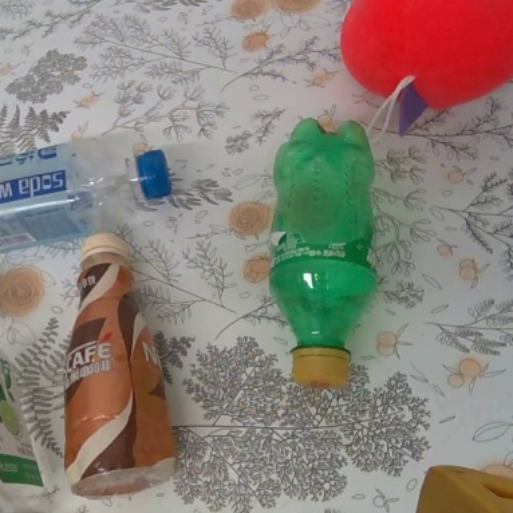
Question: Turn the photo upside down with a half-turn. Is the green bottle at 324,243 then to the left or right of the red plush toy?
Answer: right

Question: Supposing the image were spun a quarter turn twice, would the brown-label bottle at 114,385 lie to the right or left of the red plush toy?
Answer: right

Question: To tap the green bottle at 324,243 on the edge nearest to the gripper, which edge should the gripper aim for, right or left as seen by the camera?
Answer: left

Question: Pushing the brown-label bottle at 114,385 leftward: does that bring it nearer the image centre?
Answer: no

